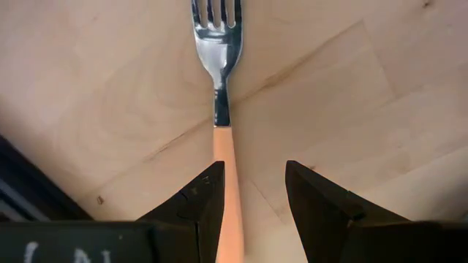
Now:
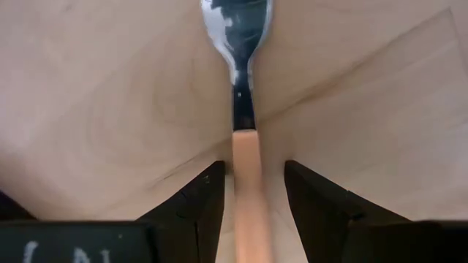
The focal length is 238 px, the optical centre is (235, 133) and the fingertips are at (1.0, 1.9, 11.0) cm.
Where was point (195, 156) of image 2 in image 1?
[185, 132]
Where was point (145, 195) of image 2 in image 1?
[144, 166]
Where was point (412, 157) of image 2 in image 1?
[351, 132]
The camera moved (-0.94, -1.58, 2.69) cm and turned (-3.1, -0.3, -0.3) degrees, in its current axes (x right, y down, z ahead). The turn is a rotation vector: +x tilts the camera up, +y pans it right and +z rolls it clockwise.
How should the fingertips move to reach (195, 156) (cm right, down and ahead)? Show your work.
In image 1: (185, 132)
Lens distortion: small
With the camera's turn undone = (185, 132) rotated by (3.1, 0.3, 0.3) degrees = (186, 119)
Shift in y = 119 − 156 = -37 px
Pixels from centre = 119 − 133 = -14 px
Depth = (focal length × move down − pixels from centre × move ahead) ÷ shift = (238 × (-1.58) − (-14) × 2.69) ÷ (-37) = (-376.04 − (-37.66)) ÷ (-37) = -338.38 ÷ (-37) = 9.1 cm
Right of the camera = (x − centre x) × depth ÷ focal length = (195 − 235) × 9.1 ÷ 238 = -1.5 cm
Down from the camera = (y − centre y) × depth ÷ focal length = (156 − 133) × 9.1 ÷ 238 = 0.9 cm
Offset = (right, down, depth) − fingertips = (-1.5, 0.9, 9.1) − (1.0, 1.9, 11.0) = (-2.5, -1.0, -1.9) cm
If I closed now, would that point be between the fingertips? maybe
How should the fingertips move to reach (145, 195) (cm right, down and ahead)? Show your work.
In image 1: (144, 166)
Lens distortion: small
With the camera's turn undone = (144, 166) rotated by (3.1, 0.3, 0.3) degrees = (146, 152)
Shift in y = 152 − 195 = -43 px
Pixels from centre = 152 − 133 = 19 px
Depth = (focal length × move down − pixels from centre × move ahead) ÷ shift = (238 × (-1.58) − 19 × 2.69) ÷ (-43) = (-376.04 − 51.11) ÷ (-43) = -427.15 ÷ (-43) = 9.9 cm
Right of the camera = (x − centre x) × depth ÷ focal length = (145 − 235) × 9.9 ÷ 238 = -3.7 cm
Down from the camera = (y − centre y) × depth ÷ focal length = (195 − 133) × 9.9 ÷ 238 = 2.6 cm
Offset = (right, down, depth) − fingertips = (-3.7, 2.6, 9.9) − (1.0, 1.9, 11.0) = (-4.7, 0.7, -1.1) cm
If I closed now, would that point be between the fingertips? maybe
